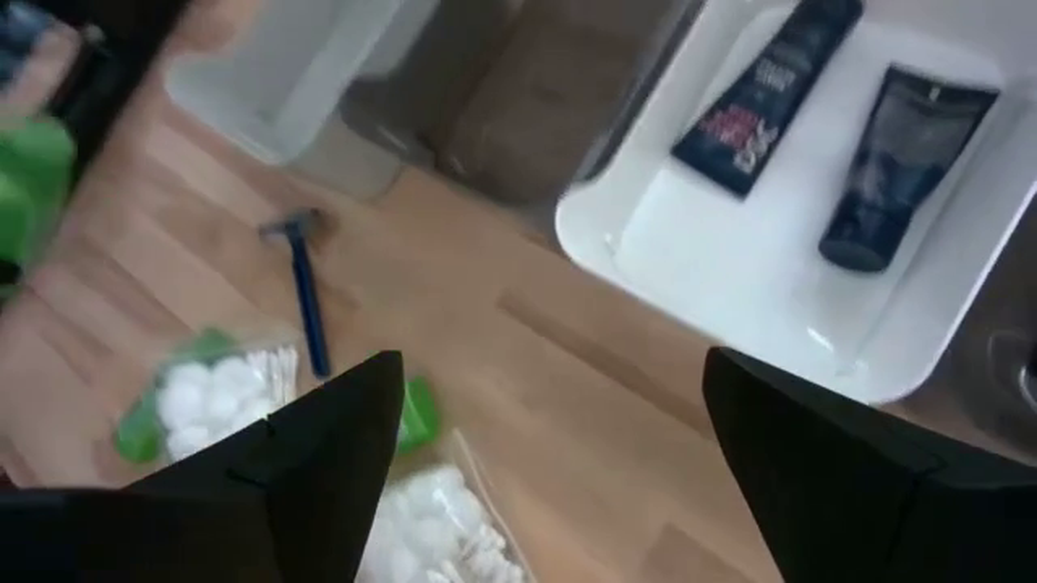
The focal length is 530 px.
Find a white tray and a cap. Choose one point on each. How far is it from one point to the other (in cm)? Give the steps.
White tray: at (710, 253), depth ≈ 26.8 cm
Cap: at (866, 232), depth ≈ 22.2 cm
Gap across the image ≈ 5.0 cm
Depth gap = 26.8 − 22.2 = 4.6 cm
Distance = √(gap across the image² + depth gap²) = √(5.0² + 4.6²) = 6.8 cm
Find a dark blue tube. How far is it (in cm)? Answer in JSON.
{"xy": [927, 112], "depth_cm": 24.0}
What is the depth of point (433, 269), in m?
0.33
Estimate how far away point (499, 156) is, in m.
0.33
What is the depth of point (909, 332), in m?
0.19
